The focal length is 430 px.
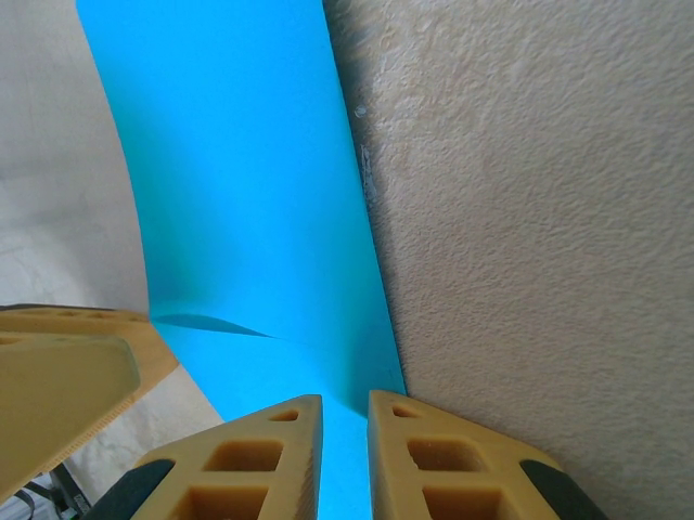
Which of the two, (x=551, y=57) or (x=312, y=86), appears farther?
(x=312, y=86)

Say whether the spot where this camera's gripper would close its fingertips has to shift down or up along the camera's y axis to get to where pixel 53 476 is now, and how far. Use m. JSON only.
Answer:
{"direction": "down", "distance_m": 0.188}

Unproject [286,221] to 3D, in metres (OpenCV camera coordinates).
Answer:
(-0.013, -0.008, 0.095)

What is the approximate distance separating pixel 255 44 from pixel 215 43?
14 mm

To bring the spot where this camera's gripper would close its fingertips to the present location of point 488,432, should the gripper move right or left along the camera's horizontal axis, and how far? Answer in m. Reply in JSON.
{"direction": "right", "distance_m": 0.024}

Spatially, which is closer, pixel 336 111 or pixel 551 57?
pixel 551 57

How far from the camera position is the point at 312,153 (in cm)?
8.4

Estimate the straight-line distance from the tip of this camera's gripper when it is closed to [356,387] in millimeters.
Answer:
6

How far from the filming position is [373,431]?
3.20 inches

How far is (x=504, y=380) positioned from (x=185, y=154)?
95 millimetres

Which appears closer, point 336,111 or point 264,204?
point 336,111

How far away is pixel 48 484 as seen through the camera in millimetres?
434

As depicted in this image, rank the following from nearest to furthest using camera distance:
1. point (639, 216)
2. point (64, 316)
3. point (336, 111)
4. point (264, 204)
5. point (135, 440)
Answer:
point (639, 216) → point (336, 111) → point (264, 204) → point (64, 316) → point (135, 440)

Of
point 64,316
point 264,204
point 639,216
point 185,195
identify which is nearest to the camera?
point 639,216

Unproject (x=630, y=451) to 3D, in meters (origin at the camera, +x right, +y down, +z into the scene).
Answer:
(0.041, 0.028, 0.061)

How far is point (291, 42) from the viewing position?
7.9 cm

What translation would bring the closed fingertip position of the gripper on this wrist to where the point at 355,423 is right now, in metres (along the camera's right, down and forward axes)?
(0.002, 0.005, 0.007)

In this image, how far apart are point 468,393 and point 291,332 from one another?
0.05m

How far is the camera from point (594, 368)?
0.199ft

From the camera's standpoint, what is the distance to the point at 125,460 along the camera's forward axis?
257 mm

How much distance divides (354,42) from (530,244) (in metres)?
0.04

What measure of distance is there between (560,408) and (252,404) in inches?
3.61

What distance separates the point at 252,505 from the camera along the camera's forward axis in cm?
6.0

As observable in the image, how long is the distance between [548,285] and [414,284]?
23 mm

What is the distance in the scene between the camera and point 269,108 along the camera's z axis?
3.45 inches

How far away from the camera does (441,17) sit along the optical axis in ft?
0.20

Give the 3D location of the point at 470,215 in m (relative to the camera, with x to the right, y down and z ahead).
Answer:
(0.020, -0.007, 0.067)
